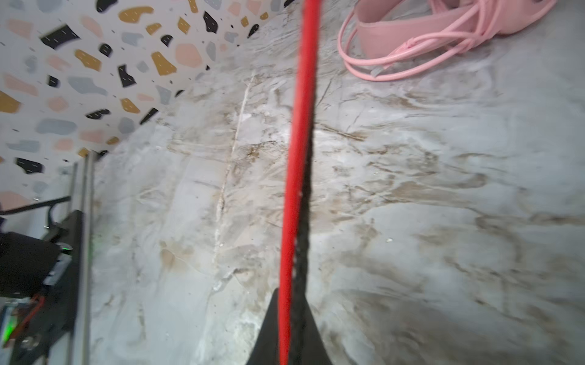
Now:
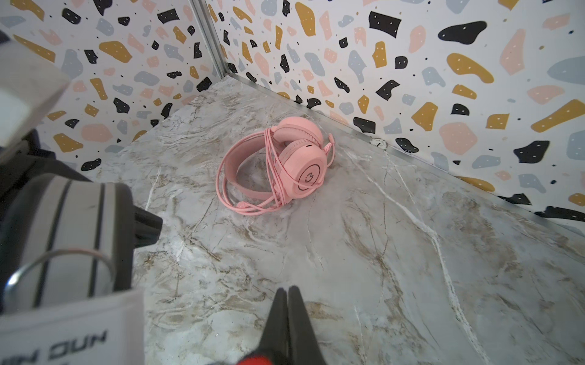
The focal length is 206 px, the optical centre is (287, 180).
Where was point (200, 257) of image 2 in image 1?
[327, 140]
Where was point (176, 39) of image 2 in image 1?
out of view
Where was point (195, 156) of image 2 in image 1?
[295, 49]
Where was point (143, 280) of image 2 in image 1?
[248, 174]
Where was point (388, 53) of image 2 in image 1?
out of view
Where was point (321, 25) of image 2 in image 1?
out of view
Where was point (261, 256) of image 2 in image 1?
[449, 124]
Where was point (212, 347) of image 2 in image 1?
[384, 259]
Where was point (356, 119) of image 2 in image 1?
out of view
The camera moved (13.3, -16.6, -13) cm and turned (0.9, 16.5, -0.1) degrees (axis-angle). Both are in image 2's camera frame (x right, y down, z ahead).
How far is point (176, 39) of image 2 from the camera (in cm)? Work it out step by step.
In image 1: out of view, so can't triangulate
Depth by eye ≈ 59.5 cm
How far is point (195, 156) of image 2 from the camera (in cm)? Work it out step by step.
In image 1: (295, 49)
Lens distortion: small, but non-square pixels can throw off triangulation
Depth by eye ≈ 50.4 cm
